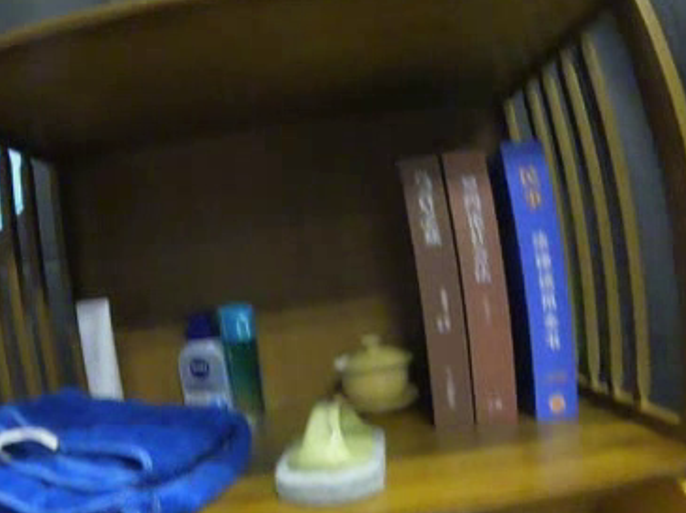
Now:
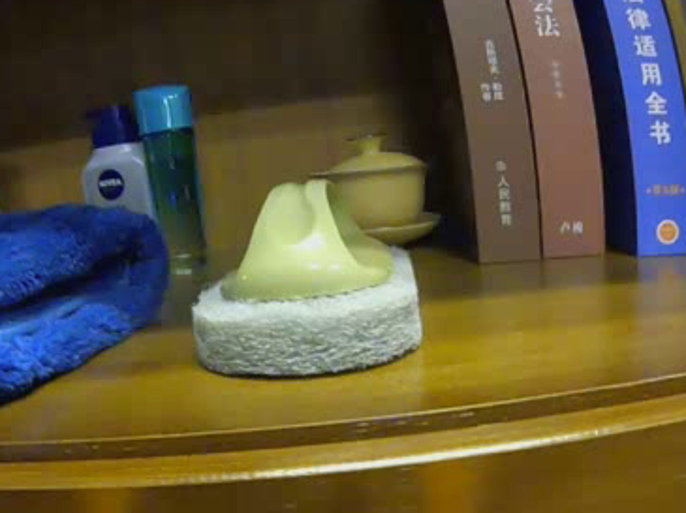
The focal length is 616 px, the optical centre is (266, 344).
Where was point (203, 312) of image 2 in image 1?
[279, 476]
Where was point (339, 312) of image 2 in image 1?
[343, 478]
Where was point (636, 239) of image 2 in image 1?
[536, 410]
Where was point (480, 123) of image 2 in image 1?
[435, 343]
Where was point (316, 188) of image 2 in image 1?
[335, 409]
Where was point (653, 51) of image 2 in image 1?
[550, 283]
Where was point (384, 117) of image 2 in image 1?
[381, 314]
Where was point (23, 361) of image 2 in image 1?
[195, 498]
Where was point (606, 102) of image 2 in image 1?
[518, 320]
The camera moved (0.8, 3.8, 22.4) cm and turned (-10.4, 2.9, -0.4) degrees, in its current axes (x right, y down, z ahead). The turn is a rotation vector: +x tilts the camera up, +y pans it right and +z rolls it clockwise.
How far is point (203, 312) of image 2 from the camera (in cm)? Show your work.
Match in image 1: (279, 476)
Lens distortion: too large to triangulate
Depth: about 19.4 cm
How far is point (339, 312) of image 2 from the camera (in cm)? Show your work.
Match in image 1: (343, 478)
Lens distortion: too large to triangulate
Depth: about 18.0 cm
